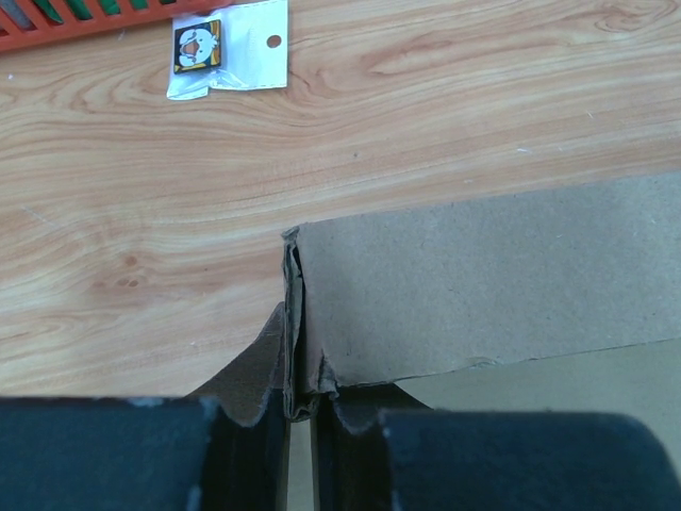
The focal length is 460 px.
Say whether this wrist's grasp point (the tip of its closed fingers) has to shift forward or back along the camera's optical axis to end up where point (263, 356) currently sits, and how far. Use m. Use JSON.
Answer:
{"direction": "back", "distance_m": 0.050}

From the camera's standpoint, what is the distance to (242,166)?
230 mm

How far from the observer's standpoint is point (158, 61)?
0.242 meters

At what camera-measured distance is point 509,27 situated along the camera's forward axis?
0.838ft

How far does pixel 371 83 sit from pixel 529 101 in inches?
3.23

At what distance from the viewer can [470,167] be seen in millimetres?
236

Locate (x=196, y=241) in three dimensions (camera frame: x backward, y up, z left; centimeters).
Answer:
(-22.0, 0.7, 7.1)

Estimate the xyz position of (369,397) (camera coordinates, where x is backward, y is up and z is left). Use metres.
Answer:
(-0.078, -0.024, -0.005)

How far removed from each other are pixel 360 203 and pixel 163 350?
11.7 cm

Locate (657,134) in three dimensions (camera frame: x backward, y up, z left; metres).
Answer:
(-0.244, 0.061, -0.160)

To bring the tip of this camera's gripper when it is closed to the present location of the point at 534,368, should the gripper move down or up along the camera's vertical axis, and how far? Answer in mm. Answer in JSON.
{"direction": "down", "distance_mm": 32}

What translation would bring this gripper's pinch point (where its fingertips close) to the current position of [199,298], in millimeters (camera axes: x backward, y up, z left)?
(-65, -2, 54)

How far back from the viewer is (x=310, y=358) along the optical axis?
0.273 ft

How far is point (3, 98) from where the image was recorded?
0.764 feet

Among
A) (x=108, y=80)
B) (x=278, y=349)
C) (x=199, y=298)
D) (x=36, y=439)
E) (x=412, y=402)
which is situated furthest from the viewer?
(x=108, y=80)

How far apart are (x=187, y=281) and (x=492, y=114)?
0.575ft

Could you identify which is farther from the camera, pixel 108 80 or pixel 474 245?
pixel 108 80

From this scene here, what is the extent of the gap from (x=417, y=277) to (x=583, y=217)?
33 millimetres

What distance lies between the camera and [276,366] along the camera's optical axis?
0.092 m

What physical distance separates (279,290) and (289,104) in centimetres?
9.8

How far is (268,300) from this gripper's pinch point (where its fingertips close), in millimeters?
70

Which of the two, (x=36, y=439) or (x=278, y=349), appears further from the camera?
(x=278, y=349)

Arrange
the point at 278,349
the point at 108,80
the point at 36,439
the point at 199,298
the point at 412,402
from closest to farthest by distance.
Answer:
the point at 36,439
the point at 412,402
the point at 278,349
the point at 199,298
the point at 108,80

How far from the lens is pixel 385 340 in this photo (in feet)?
0.259

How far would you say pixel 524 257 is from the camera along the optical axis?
8.3 cm
